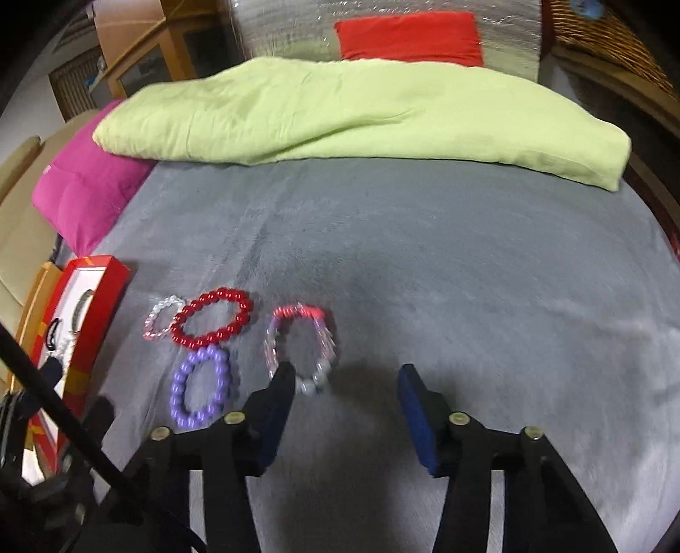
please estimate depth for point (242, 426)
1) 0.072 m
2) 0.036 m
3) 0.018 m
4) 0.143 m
1
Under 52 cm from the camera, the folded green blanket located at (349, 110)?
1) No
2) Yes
2
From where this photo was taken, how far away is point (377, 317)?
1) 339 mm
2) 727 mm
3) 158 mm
3
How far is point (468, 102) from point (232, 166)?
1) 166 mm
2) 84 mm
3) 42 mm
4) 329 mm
4
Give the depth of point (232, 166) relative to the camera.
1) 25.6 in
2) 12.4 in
2
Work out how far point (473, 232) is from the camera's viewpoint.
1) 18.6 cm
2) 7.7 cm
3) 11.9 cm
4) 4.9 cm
1
